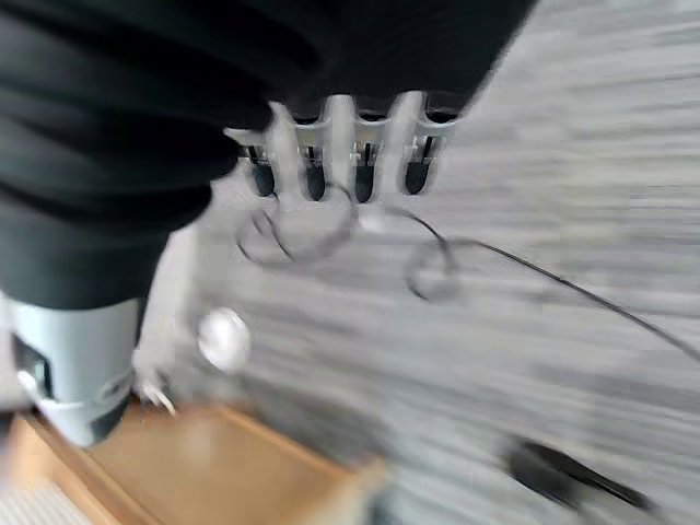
**Which is closer: the surface at x=364, y=185, the surface at x=85, y=22?
a. the surface at x=364, y=185
b. the surface at x=85, y=22**
b.

**Camera-to-surface at x=104, y=389 range?
a. 4.1 inches
b. 7.3 inches**
b.

**closest to cam between the surface at x=234, y=165 and the surface at x=502, y=73?
a. the surface at x=234, y=165
b. the surface at x=502, y=73**
a.

**From where this photo was taken, how far away is the surface at x=468, y=95?
a. 3.2 inches
b. 5.8 inches**
a.

**Estimate how far from the lens the surface at x=117, y=205 is.
a. 3.3 inches
b. 5.4 inches**
a.

**dist the surface at x=117, y=205 to the surface at x=468, y=95?
a. 3.5 inches
b. 7.4 inches
c. 1.6 inches
d. 0.8 inches**
a.

**Calculate the distance from the surface at x=502, y=73 to the surface at x=85, y=22.
a. 31.4 inches
b. 16.1 inches**
a.

